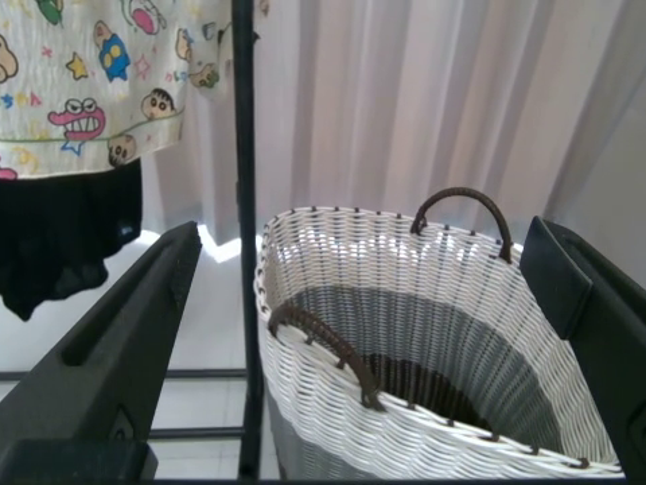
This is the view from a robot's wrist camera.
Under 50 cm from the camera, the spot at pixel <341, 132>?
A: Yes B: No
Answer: B
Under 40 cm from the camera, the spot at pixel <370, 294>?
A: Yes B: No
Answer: B
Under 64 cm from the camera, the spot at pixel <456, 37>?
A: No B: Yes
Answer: A
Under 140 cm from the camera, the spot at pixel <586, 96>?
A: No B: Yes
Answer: B
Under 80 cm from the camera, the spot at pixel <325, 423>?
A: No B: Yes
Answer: B
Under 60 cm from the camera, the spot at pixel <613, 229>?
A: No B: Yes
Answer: A
